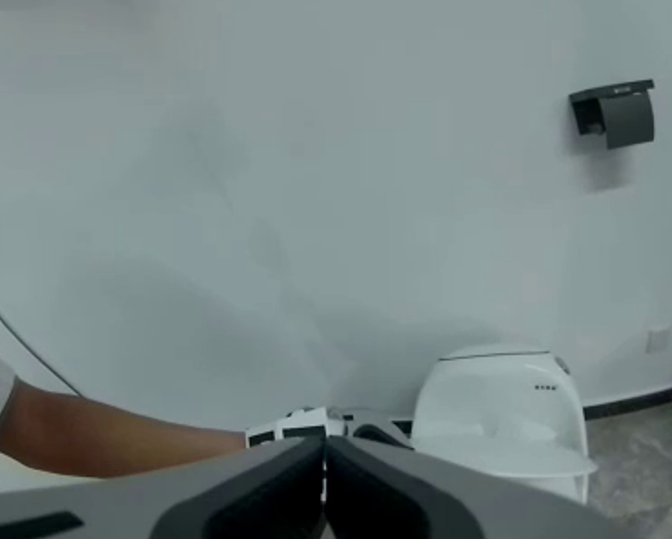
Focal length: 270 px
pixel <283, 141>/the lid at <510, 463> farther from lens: pixel <283, 141>
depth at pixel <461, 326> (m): 0.810
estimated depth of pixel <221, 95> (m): 0.757
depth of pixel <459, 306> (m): 0.788
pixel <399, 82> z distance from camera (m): 0.607
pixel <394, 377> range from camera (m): 0.986
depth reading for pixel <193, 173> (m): 0.850
